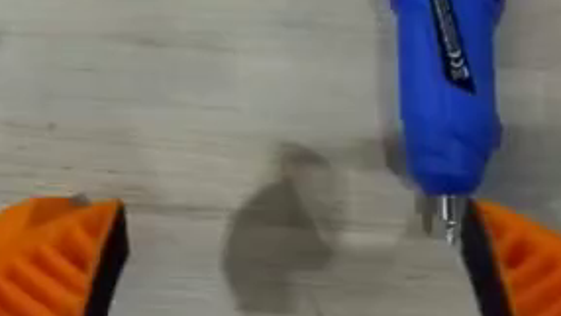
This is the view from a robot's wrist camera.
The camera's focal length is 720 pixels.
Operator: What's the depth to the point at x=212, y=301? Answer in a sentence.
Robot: Looking through the camera, the point at x=212, y=301 is about 38.8 cm away.
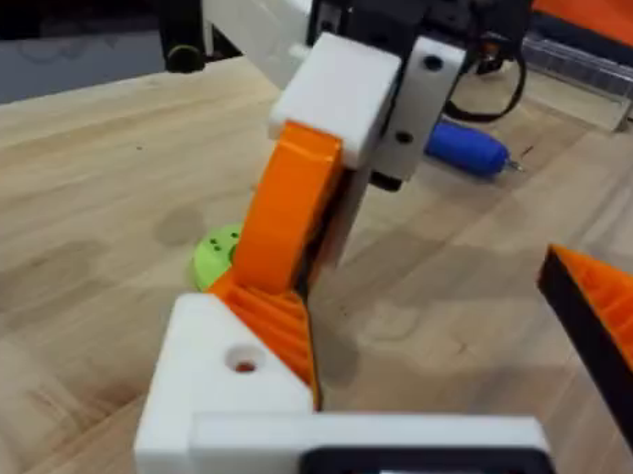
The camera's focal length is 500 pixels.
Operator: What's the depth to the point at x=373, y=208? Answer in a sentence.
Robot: Looking through the camera, the point at x=373, y=208 is about 50.9 cm away.
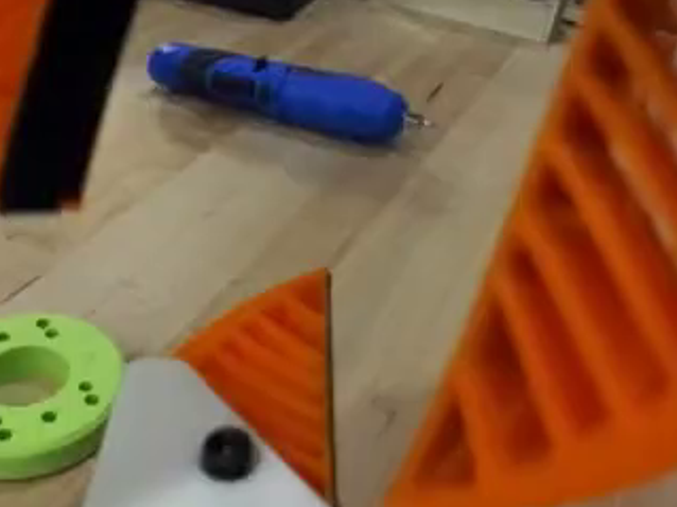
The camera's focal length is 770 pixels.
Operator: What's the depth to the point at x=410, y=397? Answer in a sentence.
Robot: Looking through the camera, the point at x=410, y=397 is about 39.1 cm away.
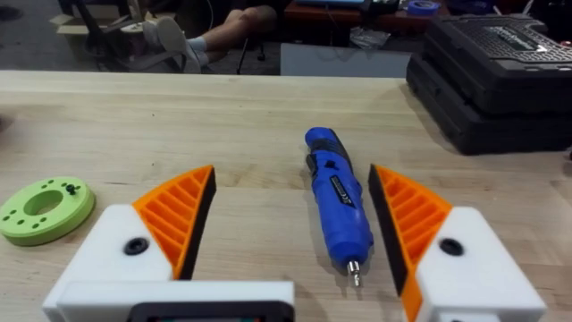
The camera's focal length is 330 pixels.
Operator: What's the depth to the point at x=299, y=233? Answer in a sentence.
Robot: Looking through the camera, the point at x=299, y=233 is about 35.5 cm away.
